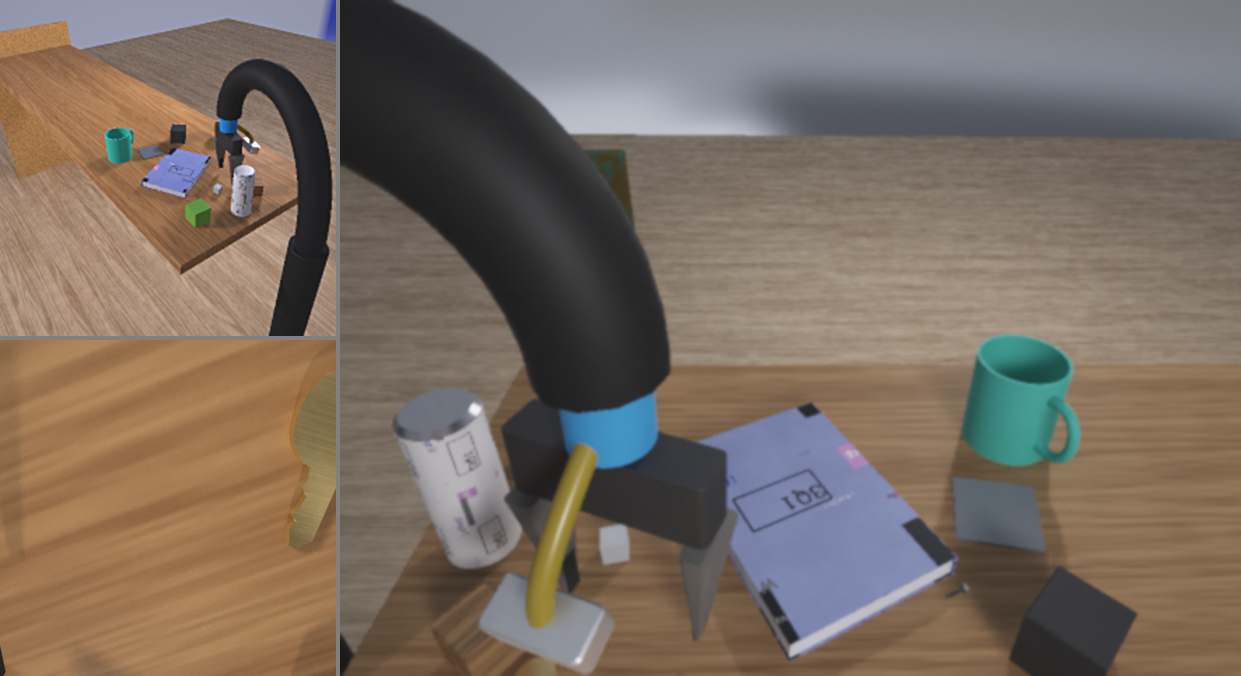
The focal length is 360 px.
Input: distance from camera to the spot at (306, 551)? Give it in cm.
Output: approximately 9.9 centimetres
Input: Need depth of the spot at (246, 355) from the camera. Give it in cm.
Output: approximately 8.3 centimetres
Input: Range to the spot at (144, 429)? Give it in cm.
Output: approximately 8.8 centimetres
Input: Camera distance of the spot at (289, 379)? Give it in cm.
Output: approximately 8.5 centimetres
